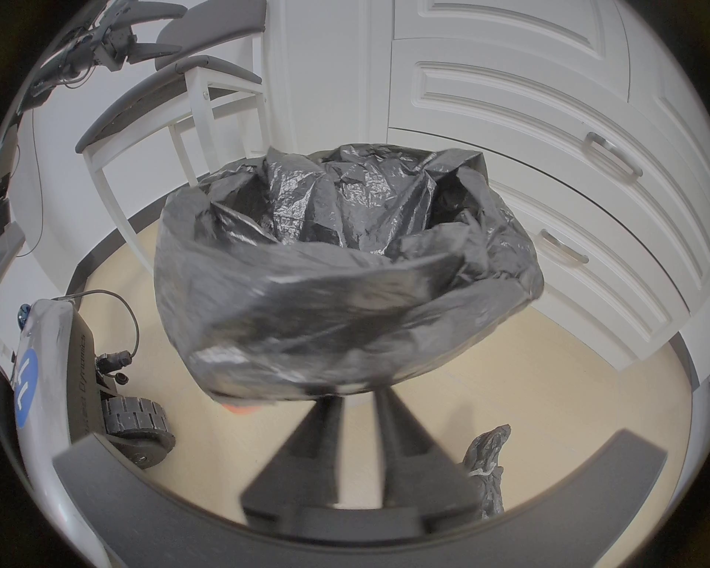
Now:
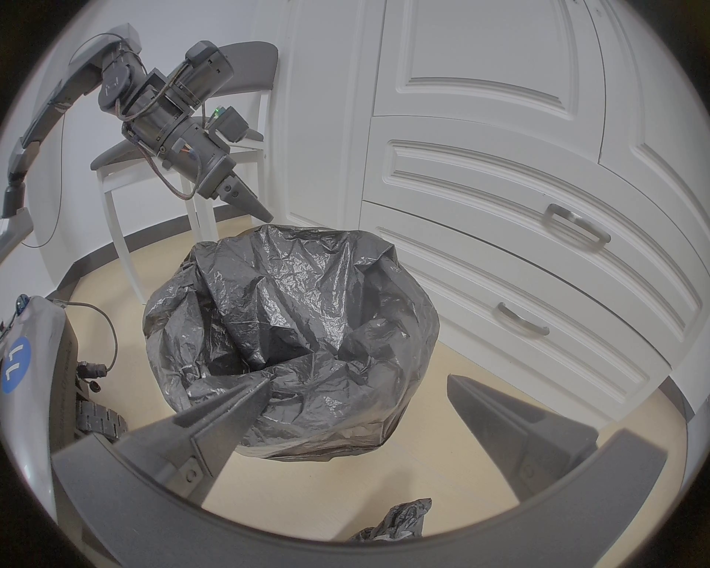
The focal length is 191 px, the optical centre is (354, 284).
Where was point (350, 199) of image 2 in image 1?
[373, 128]
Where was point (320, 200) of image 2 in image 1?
[337, 135]
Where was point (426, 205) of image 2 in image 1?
[463, 127]
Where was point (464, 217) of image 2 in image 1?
[505, 140]
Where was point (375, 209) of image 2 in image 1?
[404, 135]
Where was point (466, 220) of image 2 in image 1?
[507, 142]
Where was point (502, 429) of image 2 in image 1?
on the gripper
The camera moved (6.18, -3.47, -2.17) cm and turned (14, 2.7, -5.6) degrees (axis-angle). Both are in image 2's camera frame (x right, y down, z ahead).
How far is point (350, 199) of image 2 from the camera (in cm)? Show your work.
Same point in image 1: (373, 128)
Lens distortion: too large to triangulate
Estimated depth ~ 44.1 cm
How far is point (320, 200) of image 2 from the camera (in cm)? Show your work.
Same point in image 1: (337, 135)
Lens distortion: too large to triangulate
Estimated depth ~ 51.3 cm
